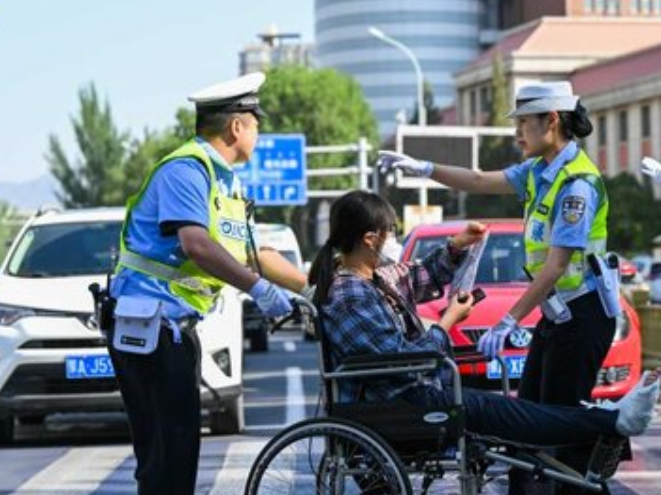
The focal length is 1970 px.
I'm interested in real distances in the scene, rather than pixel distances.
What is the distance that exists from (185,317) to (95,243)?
733 cm

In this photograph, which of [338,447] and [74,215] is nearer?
[338,447]

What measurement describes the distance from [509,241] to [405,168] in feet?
20.9

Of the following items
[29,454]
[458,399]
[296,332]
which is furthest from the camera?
[296,332]

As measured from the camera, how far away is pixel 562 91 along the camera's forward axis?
8005 mm

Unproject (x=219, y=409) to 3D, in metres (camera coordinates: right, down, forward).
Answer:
(-0.79, 1.15, 14.10)

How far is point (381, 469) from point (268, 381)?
593 inches

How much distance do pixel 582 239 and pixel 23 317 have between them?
6860 millimetres

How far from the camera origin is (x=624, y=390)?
13.9 meters

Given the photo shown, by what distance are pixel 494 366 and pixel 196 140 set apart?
6518mm

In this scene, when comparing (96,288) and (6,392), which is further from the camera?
(6,392)

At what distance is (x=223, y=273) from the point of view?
723 cm

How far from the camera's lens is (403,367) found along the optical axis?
708 centimetres

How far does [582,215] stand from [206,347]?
6.32 metres

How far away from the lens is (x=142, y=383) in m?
7.49

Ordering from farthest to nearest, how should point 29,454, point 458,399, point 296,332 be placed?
point 296,332 → point 29,454 → point 458,399

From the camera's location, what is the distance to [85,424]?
16.3 meters

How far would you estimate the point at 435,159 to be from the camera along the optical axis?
156ft

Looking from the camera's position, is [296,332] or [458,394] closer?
[458,394]

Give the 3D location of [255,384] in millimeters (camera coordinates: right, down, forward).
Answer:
(-813, 1485, 21350)

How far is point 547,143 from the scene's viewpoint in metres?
7.97

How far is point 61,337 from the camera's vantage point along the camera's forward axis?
13750mm

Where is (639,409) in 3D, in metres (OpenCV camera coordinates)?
(1.13, 0.59, 7.21)
